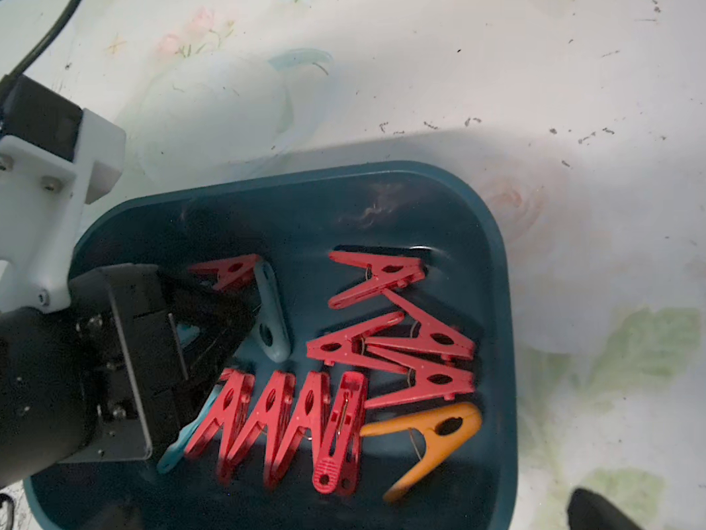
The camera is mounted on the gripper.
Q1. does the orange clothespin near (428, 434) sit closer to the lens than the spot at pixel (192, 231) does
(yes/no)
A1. Yes.

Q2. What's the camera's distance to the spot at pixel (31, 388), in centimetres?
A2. About 14.5 centimetres.

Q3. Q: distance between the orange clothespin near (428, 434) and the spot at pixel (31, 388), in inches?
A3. About 6.5 inches.

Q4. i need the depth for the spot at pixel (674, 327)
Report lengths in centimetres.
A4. About 20.7 centimetres.

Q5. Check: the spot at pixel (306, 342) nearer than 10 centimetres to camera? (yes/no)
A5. No.

